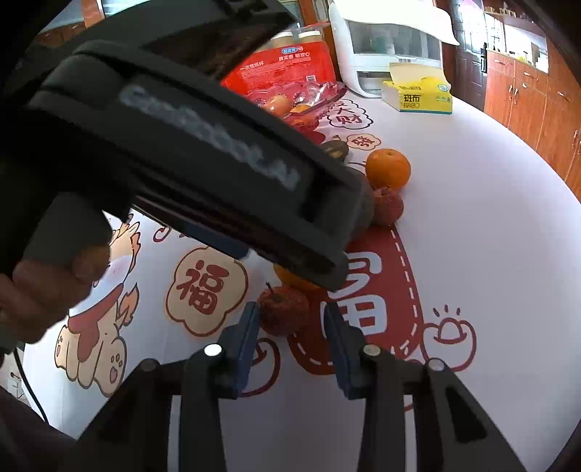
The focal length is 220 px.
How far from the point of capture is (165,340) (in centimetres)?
14.7

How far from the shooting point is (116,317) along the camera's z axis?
17.0cm

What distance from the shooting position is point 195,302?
0.164 m

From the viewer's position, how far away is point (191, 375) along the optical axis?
61 millimetres

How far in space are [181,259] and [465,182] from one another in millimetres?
317

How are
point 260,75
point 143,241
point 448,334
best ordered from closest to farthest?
1. point 448,334
2. point 143,241
3. point 260,75

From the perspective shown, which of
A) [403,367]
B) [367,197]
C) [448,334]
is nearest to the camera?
[403,367]

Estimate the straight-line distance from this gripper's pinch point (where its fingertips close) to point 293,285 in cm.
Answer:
1.6

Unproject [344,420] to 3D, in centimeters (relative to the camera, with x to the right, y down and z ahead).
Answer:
(3.0, 9.5, 9.4)

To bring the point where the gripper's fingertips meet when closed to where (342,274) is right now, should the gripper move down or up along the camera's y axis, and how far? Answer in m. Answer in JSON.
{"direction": "up", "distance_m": 0.025}

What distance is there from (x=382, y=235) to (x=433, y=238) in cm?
4.5

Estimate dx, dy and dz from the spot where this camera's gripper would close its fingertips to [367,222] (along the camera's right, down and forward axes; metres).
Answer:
(0.051, -0.056, 0.015)

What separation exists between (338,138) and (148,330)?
314mm

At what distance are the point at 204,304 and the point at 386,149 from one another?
0.212 metres

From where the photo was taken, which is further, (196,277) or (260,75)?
(260,75)

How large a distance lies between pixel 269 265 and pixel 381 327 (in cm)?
9.4

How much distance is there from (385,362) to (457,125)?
17.38 inches

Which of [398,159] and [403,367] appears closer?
[403,367]

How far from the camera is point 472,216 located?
0.157 metres

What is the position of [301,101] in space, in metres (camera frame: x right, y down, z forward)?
(0.019, -0.275, 0.345)

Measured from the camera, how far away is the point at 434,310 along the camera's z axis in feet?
0.395

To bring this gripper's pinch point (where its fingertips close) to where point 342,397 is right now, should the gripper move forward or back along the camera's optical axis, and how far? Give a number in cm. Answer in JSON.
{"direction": "back", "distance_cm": 2.6}

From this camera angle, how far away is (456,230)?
153 millimetres

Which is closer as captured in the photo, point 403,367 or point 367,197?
point 403,367

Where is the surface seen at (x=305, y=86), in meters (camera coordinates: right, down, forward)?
(0.026, -0.306, 0.333)

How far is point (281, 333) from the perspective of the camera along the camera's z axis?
12.3cm

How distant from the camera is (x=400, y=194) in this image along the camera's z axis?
19.2cm
